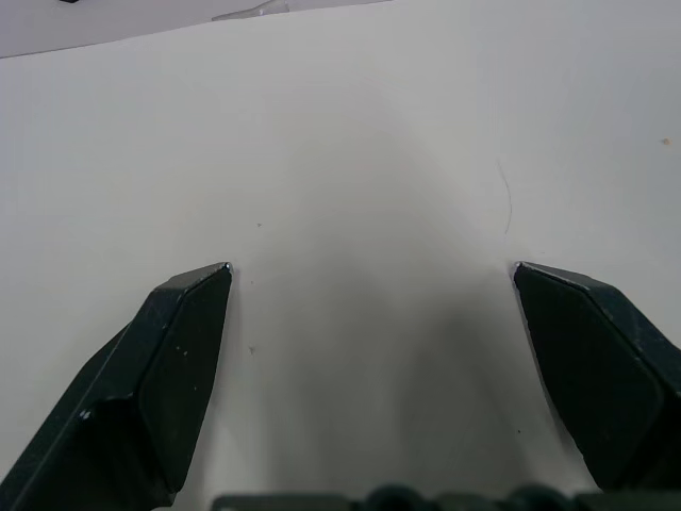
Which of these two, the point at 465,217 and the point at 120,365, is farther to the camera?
the point at 465,217

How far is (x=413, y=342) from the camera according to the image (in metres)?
0.09

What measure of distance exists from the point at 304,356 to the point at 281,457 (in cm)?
2.1

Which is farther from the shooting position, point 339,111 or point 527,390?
point 339,111

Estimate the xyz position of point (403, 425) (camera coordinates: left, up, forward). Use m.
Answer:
(-0.013, -0.035, 0.086)

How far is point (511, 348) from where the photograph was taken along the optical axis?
9.4 centimetres

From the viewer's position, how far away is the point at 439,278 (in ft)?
0.33

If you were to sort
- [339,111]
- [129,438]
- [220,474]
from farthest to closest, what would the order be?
[339,111], [220,474], [129,438]

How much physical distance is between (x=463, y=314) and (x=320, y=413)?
0.04 metres

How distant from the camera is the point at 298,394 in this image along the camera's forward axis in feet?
0.29

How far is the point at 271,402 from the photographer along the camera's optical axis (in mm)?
89

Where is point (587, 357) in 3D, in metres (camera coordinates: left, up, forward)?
(-0.043, -0.017, 0.072)

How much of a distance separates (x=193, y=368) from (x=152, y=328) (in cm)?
1.2

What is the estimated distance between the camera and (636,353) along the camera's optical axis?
6.3cm

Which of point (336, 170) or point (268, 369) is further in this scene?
point (336, 170)

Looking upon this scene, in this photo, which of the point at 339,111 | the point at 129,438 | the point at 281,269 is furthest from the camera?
the point at 339,111

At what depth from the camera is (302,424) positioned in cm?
8.7

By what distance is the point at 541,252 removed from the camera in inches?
4.40

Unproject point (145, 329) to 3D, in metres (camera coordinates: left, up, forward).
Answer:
(0.031, -0.012, 0.067)

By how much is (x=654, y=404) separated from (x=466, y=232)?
0.06 meters

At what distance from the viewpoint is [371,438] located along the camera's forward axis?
0.280 ft
